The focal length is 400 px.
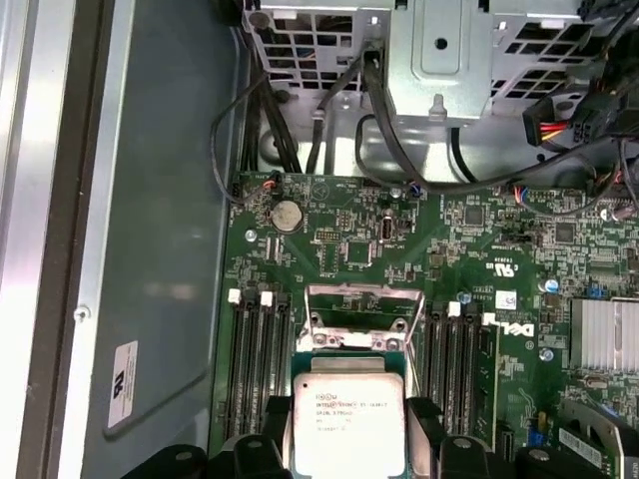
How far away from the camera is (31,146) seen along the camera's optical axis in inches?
4.73

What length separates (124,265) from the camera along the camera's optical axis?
5.83 inches

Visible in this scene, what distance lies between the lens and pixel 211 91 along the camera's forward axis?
0.226 meters

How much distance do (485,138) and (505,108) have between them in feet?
0.088

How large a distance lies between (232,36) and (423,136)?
146mm

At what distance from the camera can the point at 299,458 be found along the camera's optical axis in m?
0.146

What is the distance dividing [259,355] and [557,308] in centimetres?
19.4

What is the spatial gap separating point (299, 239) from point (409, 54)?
0.129 meters

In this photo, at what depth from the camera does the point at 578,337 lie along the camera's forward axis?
0.239 metres

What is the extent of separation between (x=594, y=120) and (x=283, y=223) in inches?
6.86

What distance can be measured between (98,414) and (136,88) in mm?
119

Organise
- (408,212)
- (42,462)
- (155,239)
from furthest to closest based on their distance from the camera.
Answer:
(408,212), (155,239), (42,462)

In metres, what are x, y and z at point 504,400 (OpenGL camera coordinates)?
(0.117, -0.099, -0.248)

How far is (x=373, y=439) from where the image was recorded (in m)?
0.144

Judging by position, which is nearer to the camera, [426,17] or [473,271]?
[426,17]

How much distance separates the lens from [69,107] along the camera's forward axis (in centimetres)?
12.0

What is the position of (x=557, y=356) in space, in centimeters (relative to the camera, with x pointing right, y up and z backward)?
(15.1, -7.1, -24.8)

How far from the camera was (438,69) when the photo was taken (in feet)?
0.603

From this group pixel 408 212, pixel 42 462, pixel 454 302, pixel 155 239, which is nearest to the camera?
pixel 42 462

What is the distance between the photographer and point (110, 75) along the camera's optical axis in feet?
0.398

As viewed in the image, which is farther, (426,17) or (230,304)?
(230,304)

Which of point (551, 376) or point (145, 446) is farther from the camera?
point (551, 376)

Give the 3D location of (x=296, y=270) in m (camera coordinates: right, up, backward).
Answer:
(-0.016, -0.017, -0.262)
